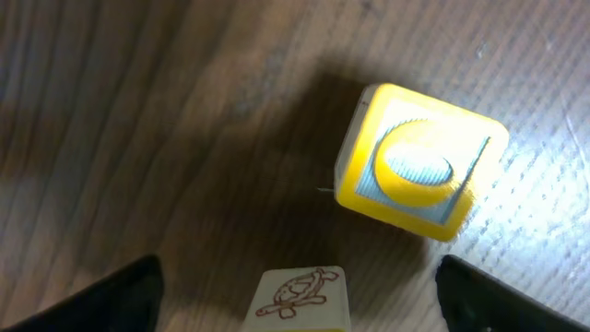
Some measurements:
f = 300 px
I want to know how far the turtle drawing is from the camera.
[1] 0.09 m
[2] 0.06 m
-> 1
